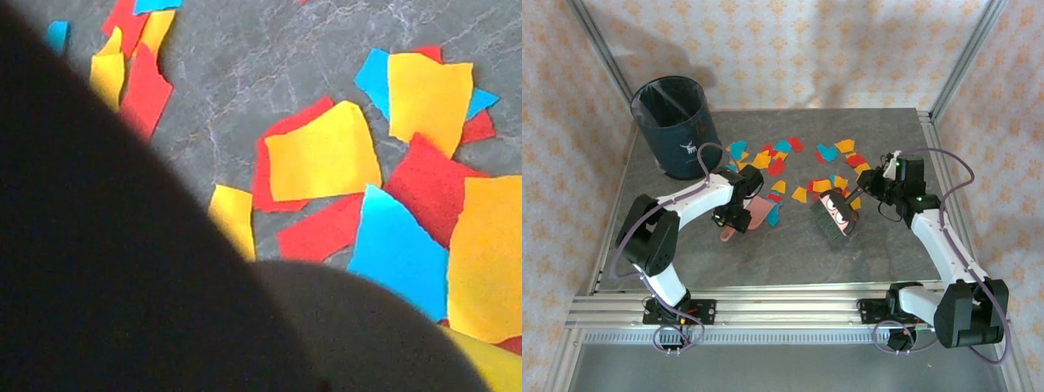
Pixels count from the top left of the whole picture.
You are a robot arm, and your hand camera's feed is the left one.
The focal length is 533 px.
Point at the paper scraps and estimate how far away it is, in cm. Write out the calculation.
Pixel: (322, 154)
Endpoints: (309, 121), (329, 196)
Size in pixels = sqrt((329 - 309)^2 + (196 - 121)^2) = 78 px
Physical size ≈ 4.4 cm
Distance = focal length * physical size / size in pixels = 533 * 4.4 / 78 = 30.1 cm
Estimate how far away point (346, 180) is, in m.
0.283
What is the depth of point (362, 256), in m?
0.266
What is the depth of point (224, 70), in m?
0.360
